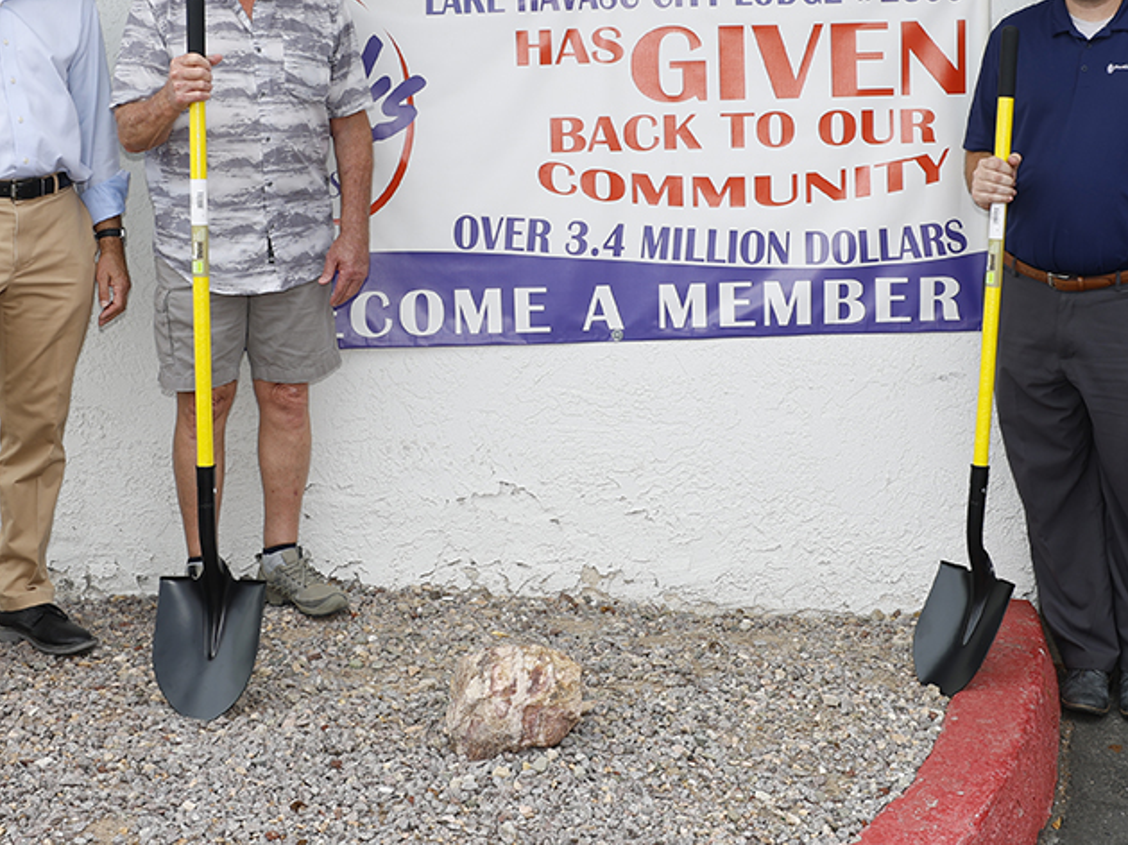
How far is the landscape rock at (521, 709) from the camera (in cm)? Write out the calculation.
Edges: (449, 702), (582, 702)
Physical size ≈ 28.9 cm
Size in pixels = 582 − 449 = 133 px
Focal length ≈ 1520 px
Depth = focal length × physical size / size in pixels = 1520 × 28.9 / 133 = 330.3 cm
